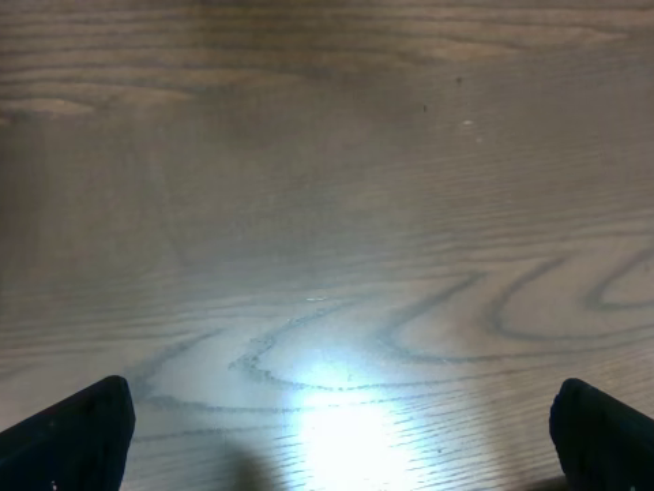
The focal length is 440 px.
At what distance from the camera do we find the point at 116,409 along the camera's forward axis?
0.300 ft

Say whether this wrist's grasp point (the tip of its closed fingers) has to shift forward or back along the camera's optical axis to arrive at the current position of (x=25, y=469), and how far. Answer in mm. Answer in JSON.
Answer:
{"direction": "back", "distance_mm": 29}

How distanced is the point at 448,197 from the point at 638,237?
0.182 metres

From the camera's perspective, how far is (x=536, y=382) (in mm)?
380

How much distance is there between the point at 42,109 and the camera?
333 mm

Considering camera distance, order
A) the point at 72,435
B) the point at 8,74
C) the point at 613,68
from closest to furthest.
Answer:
1. the point at 72,435
2. the point at 8,74
3. the point at 613,68

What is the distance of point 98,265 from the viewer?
13.42 inches

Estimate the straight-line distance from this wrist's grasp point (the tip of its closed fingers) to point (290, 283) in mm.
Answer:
263

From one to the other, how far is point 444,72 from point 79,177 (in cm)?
30.0

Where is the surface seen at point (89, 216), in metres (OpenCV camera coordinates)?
(-0.180, -0.022, 0.339)

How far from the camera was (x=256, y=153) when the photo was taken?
13.79 inches

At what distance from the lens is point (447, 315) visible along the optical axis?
37.0cm

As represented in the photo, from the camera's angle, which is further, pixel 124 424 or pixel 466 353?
pixel 466 353

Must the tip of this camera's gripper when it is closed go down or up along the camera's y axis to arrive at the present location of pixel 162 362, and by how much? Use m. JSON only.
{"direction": "down", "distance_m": 0.057}

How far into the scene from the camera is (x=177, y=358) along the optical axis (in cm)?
34.9

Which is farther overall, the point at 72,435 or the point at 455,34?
the point at 455,34

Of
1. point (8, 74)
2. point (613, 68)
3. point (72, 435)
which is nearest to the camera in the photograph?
point (72, 435)

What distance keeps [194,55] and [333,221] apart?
0.548 feet

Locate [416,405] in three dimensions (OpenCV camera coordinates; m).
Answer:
(0.075, 0.135, 0.370)

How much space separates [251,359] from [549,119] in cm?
32.2

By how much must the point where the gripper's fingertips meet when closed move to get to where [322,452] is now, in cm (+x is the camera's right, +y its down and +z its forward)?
(-0.6, 13.6, 26.8)

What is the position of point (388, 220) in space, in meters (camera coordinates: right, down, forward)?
(0.051, -0.021, 0.363)

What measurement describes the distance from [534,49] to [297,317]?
0.301m

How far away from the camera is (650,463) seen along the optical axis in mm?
64

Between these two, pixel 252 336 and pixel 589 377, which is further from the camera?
pixel 589 377

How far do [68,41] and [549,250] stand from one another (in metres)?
0.419

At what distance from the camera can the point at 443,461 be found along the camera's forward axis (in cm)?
37.4
